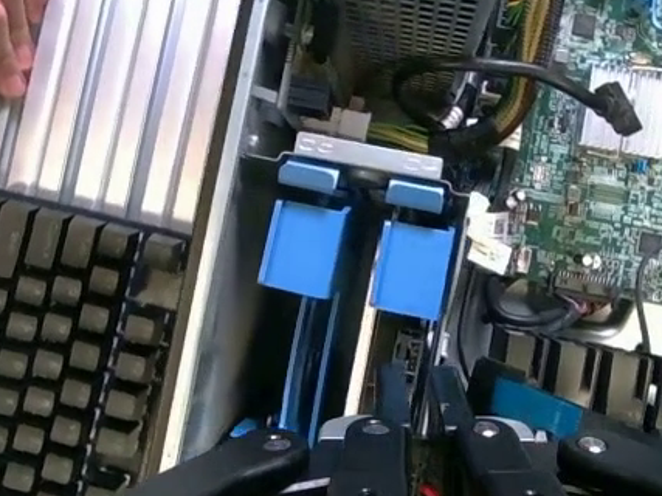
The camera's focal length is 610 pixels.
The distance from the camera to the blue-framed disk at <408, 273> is 17.7 cm.
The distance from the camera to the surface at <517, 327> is 29.3 cm.
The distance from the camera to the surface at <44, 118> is 35.7 cm.
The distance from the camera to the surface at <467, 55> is 22.8 cm.
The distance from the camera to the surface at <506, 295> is 30.5 cm.
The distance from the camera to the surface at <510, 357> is 23.3 cm.
